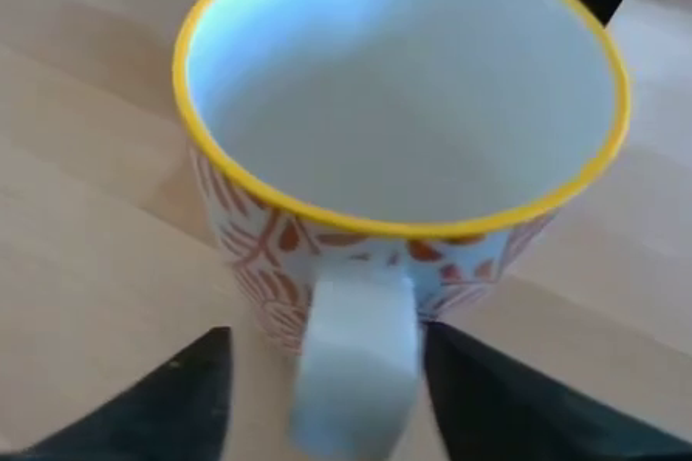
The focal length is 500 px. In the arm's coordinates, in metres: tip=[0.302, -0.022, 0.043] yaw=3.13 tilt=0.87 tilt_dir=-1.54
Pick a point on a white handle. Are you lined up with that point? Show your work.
White handle: pixel (356, 364)
Spot straight below the gripper: (331, 349)
Offset right in the picture ≈ 0.003 m
Offset up in the picture ≈ -0.011 m
Picture right, in the arm's axes = (cos(yaw), sin(yaw)) = (cos(3.13), sin(3.13)) = (-1.000, 0.012)
Picture up, in the arm's axes = (-sin(yaw), cos(yaw)) = (-0.012, -1.000)
Move = offset right · picture right + offset up · picture up = 0.003 · (-1.000, 0.012) + (-0.011) · (-0.012, -1.000) = (-0.003, 0.011) m
Target = tip + move = (0.302, -0.022) + (-0.003, 0.011) = (0.299, -0.011) m
Length of the move = √((-0.003)² + 0.011²) = 0.011 m
Lined up (within 0.02 m)? 0.011 < 0.02, so yes
